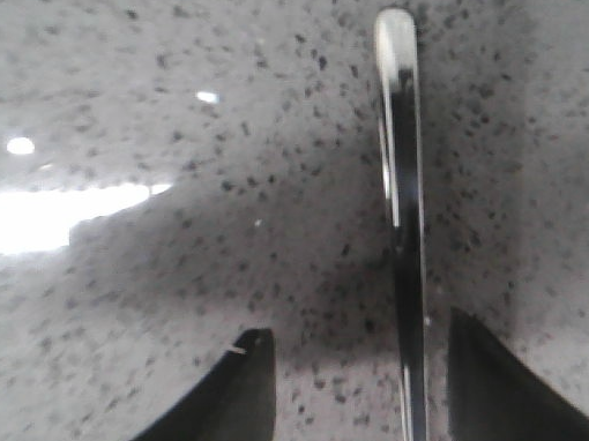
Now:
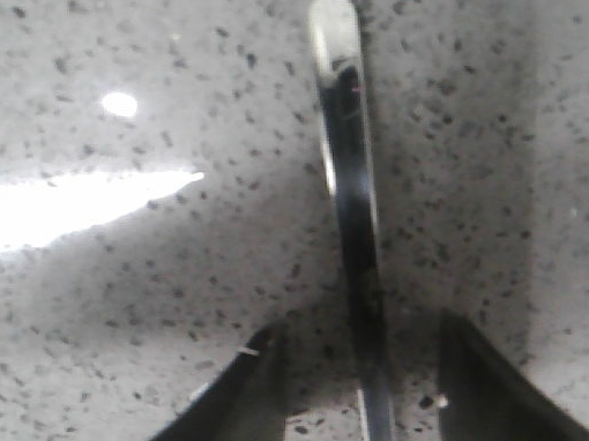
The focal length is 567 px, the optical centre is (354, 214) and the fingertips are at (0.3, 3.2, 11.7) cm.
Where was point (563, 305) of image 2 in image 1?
[578, 290]
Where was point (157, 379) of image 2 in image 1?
[216, 346]
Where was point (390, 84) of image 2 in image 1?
[438, 87]
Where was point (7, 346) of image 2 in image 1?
[86, 312]
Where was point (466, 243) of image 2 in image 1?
[495, 230]
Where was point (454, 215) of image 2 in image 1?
[486, 204]
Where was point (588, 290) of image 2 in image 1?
out of view
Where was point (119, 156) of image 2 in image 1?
[203, 142]
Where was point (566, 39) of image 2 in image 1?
[588, 54]
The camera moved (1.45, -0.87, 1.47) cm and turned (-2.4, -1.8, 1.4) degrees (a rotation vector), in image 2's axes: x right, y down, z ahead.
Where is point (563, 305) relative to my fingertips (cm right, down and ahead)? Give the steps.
Same point in image 1: (578, 290)
Lens distortion: small
Without the rotation = (578, 290) rotated by (2.4, 1.8, -1.4) degrees = (599, 261)
Shift in y = 261 − 305 = -44 px
Pixels from centre = 261 − 214 = 47 px
Depth = (focal length × move down − pixels from centre × move ahead) ÷ shift = (567 × (-0.87) − 47 × 1.47) ÷ (-44) = (-493.29 − 69.09) ÷ (-44) = -562.38 ÷ (-44) = 12.8 cm
Right of the camera = (x − centre x) × depth ÷ focal length = (563 − 354) × 12.8 ÷ 567 = 4.7 cm
Down from the camera = (y − centre y) × depth ÷ focal length = (305 − 214) × 12.8 ÷ 567 = 2.1 cm
Offset = (right, down, depth) − fingertips = (4.7, 2.1, 12.8) − (0.3, 3.2, 11.7) = (4.4, -1.1, 1.1) cm
Would closing now pinch that exact spot? no
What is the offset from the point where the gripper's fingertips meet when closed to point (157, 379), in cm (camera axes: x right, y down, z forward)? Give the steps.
Same point in image 1: (216, 346)
Lens distortion: small
Without the rotation = (216, 346) rotated by (2.4, 1.8, -1.4) degrees = (239, 323)
Shift in x = 239 − 157 = 82 px
Pixels from centre = 239 − 354 = -115 px
Depth = (focal length × move right − pixels from centre × move ahead) ÷ shift = (567 × 1.45 − (-115) × 1.47) ÷ 82 = (822.15 − (-169.05)) ÷ 82 = 991.2 ÷ 82 = 12.1 cm
Right of the camera = (x − centre x) × depth ÷ focal length = (157 − 354) × 12.1 ÷ 567 = -4.2 cm
Down from the camera = (y − centre y) × depth ÷ focal length = (379 − 214) × 12.1 ÷ 567 = 3.5 cm
Offset = (right, down, depth) − fingertips = (-4.2, 3.5, 12.1) − (0.3, 3.2, 11.7) = (-4.5, 0.3, 0.4) cm
Would closing now pinch that exact spot? maybe
